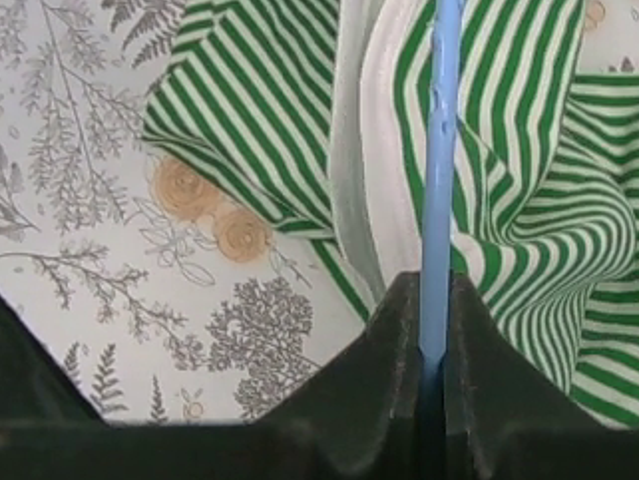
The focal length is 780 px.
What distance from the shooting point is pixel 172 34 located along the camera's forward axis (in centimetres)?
43.7

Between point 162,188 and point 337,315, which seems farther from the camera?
point 162,188

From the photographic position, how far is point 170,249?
0.425 meters

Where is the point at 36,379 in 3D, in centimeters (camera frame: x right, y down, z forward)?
(-14.5, 7.2, 43.8)

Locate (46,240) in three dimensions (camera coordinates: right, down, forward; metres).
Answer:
(-0.143, -0.001, 0.444)

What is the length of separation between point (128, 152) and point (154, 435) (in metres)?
0.415

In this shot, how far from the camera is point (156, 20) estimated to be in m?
0.440

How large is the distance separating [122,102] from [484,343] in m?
0.372

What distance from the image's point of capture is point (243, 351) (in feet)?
1.342

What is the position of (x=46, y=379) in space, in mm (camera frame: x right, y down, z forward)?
(-139, 71, 437)

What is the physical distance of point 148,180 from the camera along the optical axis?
1.417 ft

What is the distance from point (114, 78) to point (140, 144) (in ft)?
0.135

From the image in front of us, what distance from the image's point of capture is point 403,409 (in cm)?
8.3

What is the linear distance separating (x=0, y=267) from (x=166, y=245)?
3.67 inches

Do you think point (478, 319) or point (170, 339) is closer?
point (478, 319)

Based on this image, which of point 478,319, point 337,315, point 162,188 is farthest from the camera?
point 162,188

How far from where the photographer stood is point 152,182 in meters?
0.431

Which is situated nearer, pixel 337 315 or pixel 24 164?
pixel 337 315

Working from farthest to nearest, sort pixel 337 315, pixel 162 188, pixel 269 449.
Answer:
1. pixel 162 188
2. pixel 337 315
3. pixel 269 449

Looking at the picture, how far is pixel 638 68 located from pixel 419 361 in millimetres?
324

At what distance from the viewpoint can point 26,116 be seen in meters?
0.455

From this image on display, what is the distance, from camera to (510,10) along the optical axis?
0.265 m

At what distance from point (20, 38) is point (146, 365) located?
19.8 cm
